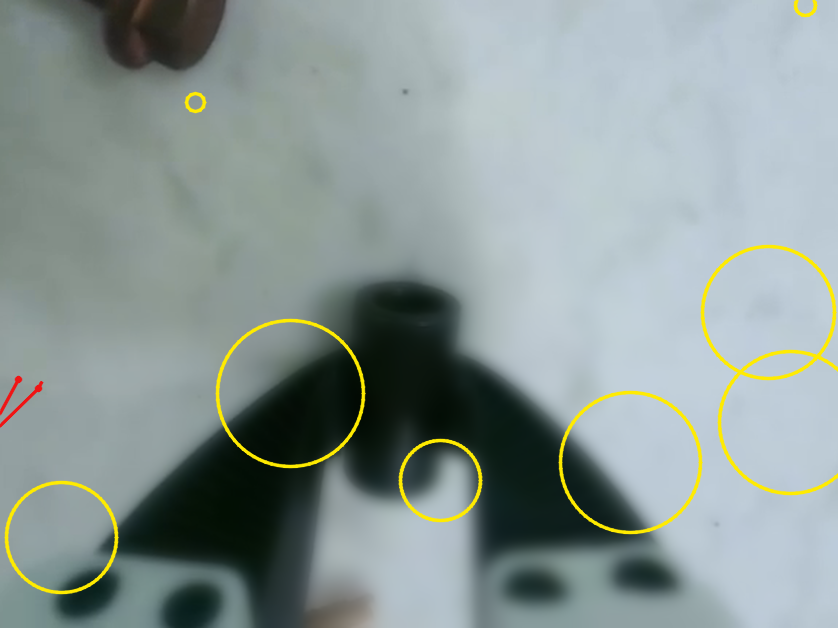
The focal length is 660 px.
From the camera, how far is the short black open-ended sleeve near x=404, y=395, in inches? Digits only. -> 4.3
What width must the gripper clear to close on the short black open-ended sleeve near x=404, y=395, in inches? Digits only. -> 0.7
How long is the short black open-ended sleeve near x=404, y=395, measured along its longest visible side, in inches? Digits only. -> 1.5
